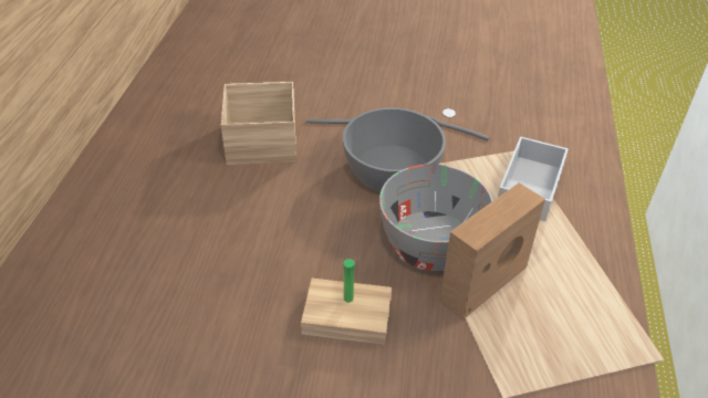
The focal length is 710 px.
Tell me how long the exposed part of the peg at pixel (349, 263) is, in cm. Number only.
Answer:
7
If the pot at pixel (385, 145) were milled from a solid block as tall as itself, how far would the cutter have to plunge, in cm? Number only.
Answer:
6
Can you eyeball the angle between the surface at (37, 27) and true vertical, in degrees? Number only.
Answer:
0
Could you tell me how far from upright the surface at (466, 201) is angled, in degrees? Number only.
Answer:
16
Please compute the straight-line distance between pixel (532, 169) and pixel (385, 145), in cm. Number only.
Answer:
23
